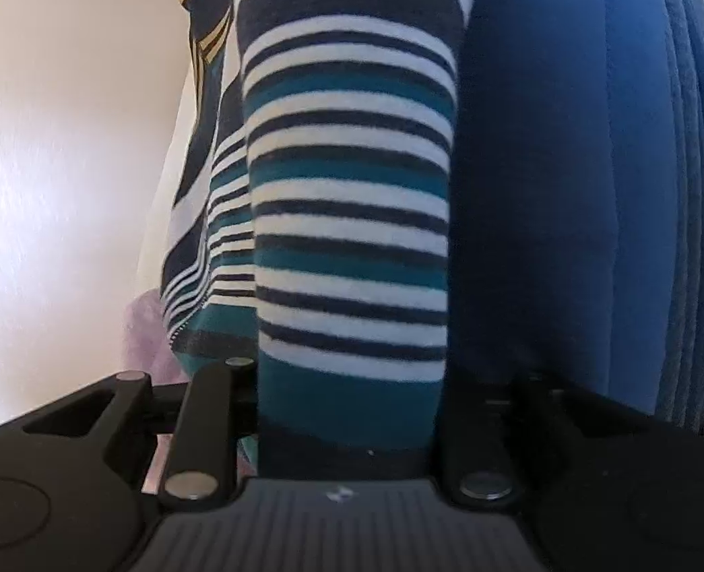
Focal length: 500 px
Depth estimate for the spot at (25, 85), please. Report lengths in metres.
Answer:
0.543 metres.
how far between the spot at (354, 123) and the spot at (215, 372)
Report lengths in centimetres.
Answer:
5.3 centimetres.
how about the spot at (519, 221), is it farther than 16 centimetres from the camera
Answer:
No.
